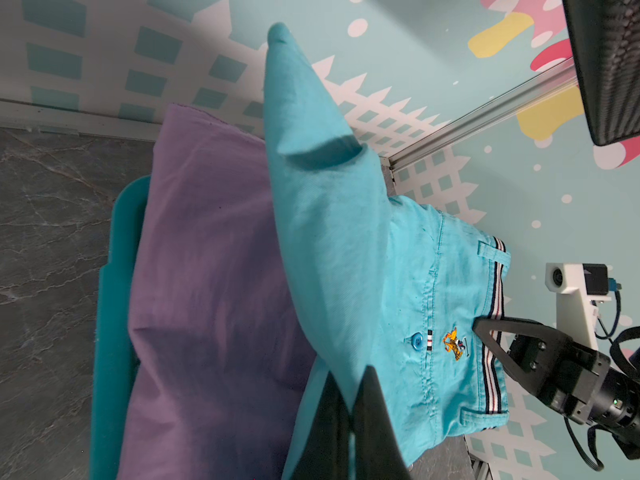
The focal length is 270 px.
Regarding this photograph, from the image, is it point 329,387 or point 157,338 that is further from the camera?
point 157,338

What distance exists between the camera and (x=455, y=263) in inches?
11.44

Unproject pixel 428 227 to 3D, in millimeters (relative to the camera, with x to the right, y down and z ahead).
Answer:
(121, -13, 285)

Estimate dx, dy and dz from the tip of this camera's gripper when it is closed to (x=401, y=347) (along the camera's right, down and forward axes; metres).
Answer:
(0.068, 0.046, 0.154)

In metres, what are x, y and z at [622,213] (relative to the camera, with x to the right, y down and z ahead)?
(0.518, -0.043, 0.404)

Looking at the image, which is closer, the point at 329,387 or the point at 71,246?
the point at 329,387

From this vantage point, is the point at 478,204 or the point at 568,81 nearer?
the point at 568,81

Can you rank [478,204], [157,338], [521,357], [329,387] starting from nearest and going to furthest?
[329,387]
[157,338]
[521,357]
[478,204]

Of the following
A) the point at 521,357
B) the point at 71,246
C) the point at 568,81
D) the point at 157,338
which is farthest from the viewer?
the point at 568,81

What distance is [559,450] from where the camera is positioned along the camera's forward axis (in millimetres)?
511

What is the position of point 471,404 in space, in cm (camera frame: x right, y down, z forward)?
(16.1, 16.3, 27.2)

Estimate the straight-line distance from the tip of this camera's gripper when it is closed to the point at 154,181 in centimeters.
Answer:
15.5

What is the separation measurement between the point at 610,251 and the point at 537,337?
326 millimetres

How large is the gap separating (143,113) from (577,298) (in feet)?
1.699

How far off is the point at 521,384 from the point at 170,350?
0.335 metres

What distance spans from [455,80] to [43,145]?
19.76 inches

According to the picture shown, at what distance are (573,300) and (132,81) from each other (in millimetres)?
504

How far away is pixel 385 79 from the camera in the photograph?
1.178 ft

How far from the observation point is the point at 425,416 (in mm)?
250

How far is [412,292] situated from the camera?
26.9cm

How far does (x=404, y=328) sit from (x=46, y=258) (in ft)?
1.019

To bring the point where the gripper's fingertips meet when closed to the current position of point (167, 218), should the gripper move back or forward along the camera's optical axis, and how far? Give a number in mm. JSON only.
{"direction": "forward", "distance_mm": 68}

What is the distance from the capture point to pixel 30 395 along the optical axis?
222 millimetres

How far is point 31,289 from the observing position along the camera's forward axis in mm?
234

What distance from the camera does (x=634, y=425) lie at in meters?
0.234

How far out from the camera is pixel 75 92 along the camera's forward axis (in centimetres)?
27.2

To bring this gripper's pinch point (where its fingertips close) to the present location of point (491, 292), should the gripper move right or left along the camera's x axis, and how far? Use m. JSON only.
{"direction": "right", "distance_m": 0.191}
